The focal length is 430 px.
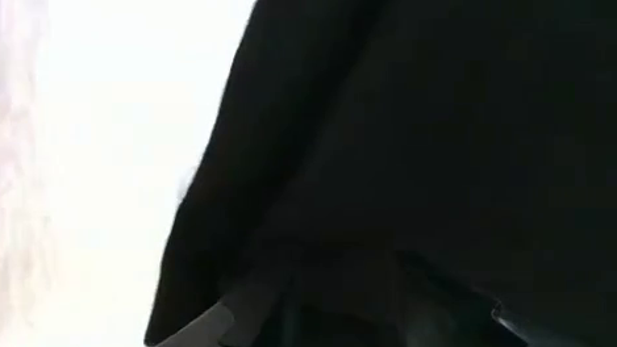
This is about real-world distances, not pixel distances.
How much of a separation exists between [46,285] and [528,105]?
19.4cm

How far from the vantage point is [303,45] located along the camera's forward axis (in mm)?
146

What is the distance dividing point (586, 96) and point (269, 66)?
106 mm

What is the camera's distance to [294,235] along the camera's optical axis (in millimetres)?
155

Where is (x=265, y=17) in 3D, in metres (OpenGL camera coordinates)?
(-0.015, 0.053, -0.149)

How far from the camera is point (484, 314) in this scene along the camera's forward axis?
0.069 metres

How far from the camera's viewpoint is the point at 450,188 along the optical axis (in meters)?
0.148

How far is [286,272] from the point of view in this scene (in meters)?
0.090

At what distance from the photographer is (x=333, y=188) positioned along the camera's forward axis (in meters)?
0.152

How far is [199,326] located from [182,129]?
0.346ft

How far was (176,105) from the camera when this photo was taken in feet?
0.516

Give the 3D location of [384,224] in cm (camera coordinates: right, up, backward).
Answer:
(2.7, -1.8, -15.1)

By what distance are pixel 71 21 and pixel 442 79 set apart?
0.133m

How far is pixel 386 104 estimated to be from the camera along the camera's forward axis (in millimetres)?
147

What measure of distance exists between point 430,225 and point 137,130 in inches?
4.44

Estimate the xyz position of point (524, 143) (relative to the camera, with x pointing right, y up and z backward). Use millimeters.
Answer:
(73, 10, -144)

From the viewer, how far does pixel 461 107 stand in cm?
14.5

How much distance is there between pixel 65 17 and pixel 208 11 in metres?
0.053
